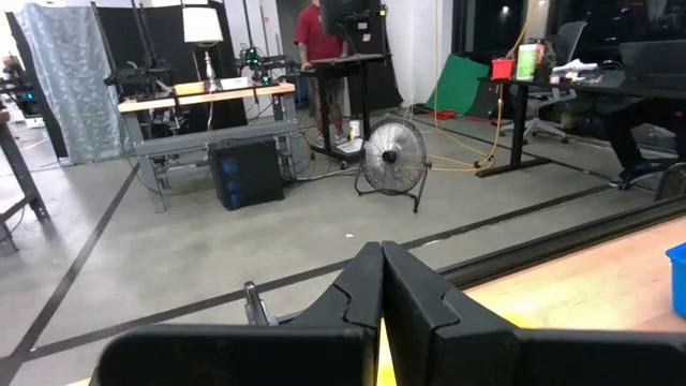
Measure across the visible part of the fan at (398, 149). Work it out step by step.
Physical span ≈ 50.8 cm
Endpoints: (385, 193), (407, 121)
Span in the image = √((407 − 385)² + (193 − 121)²) = 75 px
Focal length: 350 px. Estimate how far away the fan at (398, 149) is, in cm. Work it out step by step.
Distance = focal length × physical span ÷ span in the image = 350 × 50.8 ÷ 75 = 237.1 cm
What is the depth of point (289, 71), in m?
2.997
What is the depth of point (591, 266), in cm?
36.7
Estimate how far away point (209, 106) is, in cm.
272.1
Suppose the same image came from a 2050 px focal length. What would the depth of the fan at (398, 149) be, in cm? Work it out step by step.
Distance = focal length × physical span ÷ span in the image = 2050 × 50.8 ÷ 75 = 1388.5 cm
